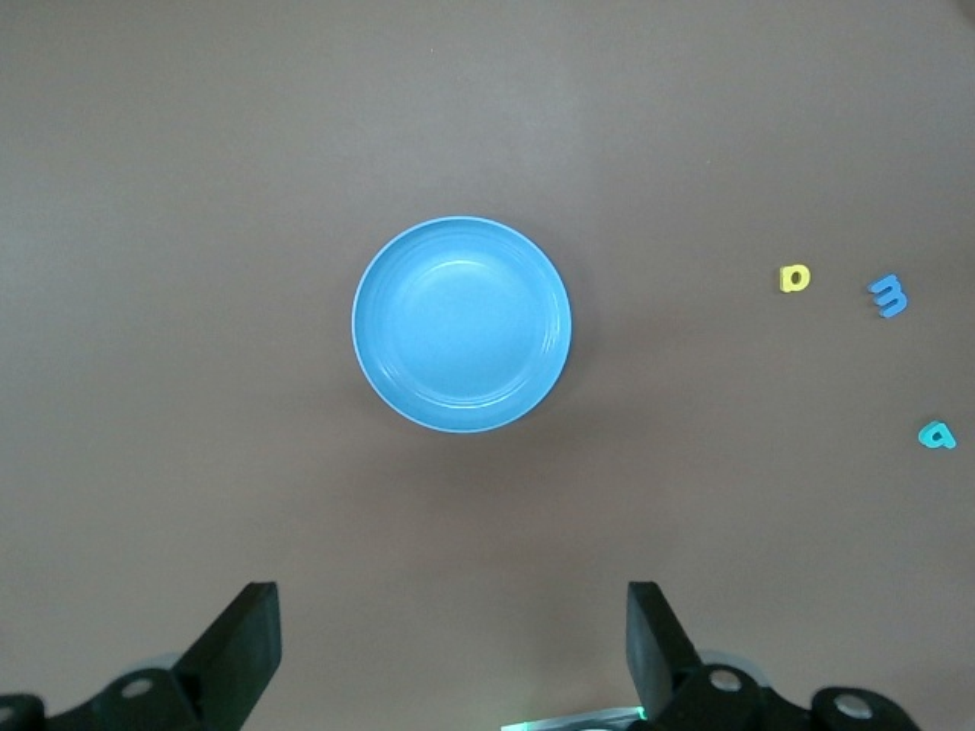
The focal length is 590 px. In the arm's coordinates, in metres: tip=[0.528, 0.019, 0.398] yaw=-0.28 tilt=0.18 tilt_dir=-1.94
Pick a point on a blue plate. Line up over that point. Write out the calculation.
Blue plate: at (462, 319)
Where the gripper would land: (487, 325)
Gap right in the picture ≈ -0.023 m
Gap up in the picture ≈ 0.007 m
Picture right, in the arm's axes = (cos(yaw), sin(yaw)) = (cos(-0.28), sin(-0.28)) = (0.961, -0.276)
Picture up, in the arm's axes = (-sin(yaw), cos(yaw)) = (0.276, 0.961)
Move = gap right * picture right + gap up * picture up = -0.023 * (0.961, -0.276) + 0.007 * (0.276, 0.961) = (-0.020, 0.013) m
Goal = tip + move = (0.528, 0.019) + (-0.020, 0.013) = (0.508, 0.032) m
Length of the move = sqrt((-0.020)^2 + 0.013^2) = 0.024 m
Lined up before the move (within 0.02 m)? 0.024 >= 0.02, so no
